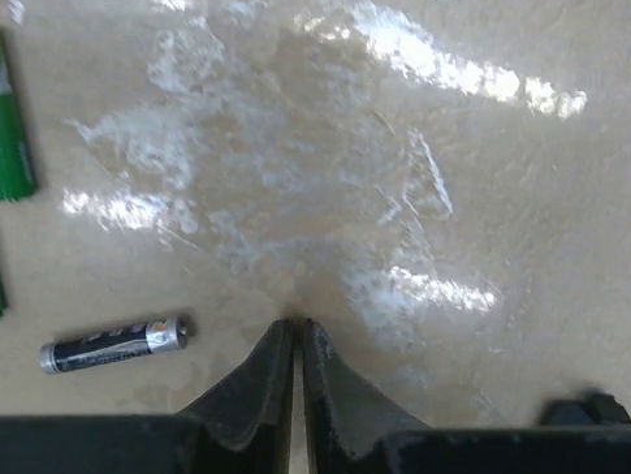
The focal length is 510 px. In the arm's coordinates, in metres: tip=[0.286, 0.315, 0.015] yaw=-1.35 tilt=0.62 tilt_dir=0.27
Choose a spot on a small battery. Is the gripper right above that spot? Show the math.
Small battery: at (163, 335)
Going straight down, the gripper lands at: (297, 329)
Gap right in the image: about -0.038 m
Gap up in the image: about 0.001 m
Image right, in the arm's axes = (cos(yaw), sin(yaw)) = (cos(-1.35), sin(-1.35)) = (0.219, -0.976)
Image up, in the arm's axes = (-sin(yaw), cos(yaw)) = (0.976, 0.219)
Move = gap right * image right + gap up * image up = -0.038 * (0.219, -0.976) + 0.001 * (0.976, 0.219) = (-0.007, 0.037) m
Target = tip + move = (0.286, 0.315) + (-0.007, 0.037) = (0.279, 0.352) m
Length of the move = sqrt((-0.007)^2 + 0.037^2) = 0.038 m
Lined up (within 0.02 m)? 0.038 >= 0.02, so no
